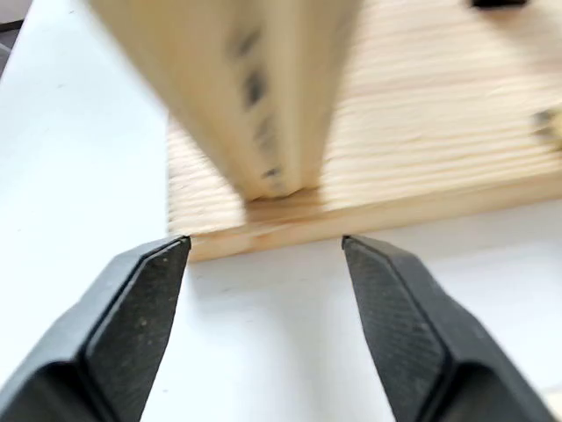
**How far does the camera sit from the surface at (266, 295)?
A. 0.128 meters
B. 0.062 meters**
A

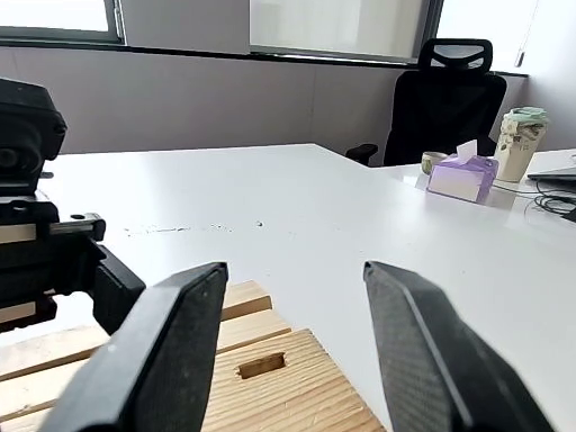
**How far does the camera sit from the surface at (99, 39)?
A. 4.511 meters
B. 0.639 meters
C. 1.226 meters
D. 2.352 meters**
C

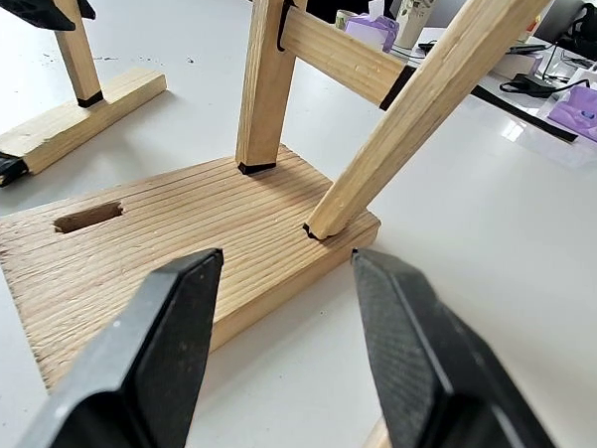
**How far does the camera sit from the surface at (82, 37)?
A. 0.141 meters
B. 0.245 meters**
B

